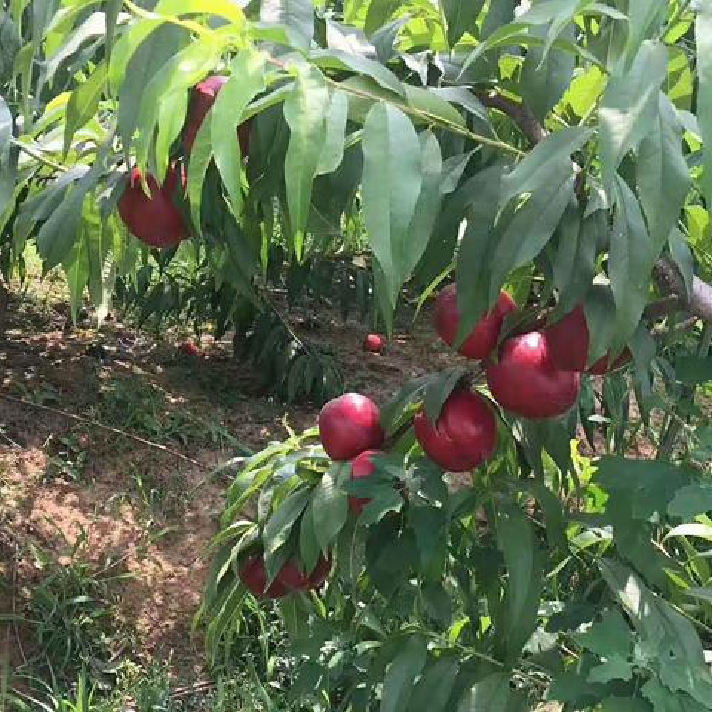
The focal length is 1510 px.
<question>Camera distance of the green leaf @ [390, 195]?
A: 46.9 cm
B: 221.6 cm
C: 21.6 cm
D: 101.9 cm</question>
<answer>D</answer>
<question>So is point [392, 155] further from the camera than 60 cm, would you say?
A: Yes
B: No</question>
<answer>A</answer>
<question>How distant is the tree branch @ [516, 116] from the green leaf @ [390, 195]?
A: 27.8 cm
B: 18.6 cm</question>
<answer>A</answer>
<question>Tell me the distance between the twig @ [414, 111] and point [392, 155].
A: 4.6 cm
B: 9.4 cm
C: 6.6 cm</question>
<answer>B</answer>
